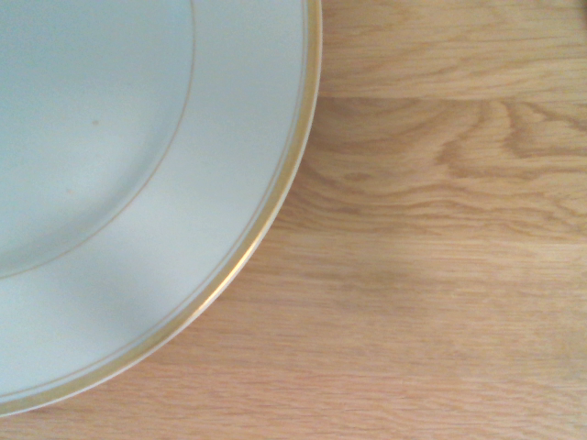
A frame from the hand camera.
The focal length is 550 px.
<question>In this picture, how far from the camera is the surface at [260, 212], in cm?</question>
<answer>~18.3 cm</answer>
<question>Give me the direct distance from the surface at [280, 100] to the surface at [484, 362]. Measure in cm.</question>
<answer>~11.9 cm</answer>
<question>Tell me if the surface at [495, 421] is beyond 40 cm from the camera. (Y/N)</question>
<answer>N</answer>
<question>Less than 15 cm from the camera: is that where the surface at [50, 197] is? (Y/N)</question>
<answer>N</answer>
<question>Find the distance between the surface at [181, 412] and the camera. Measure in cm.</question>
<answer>~20.6 cm</answer>
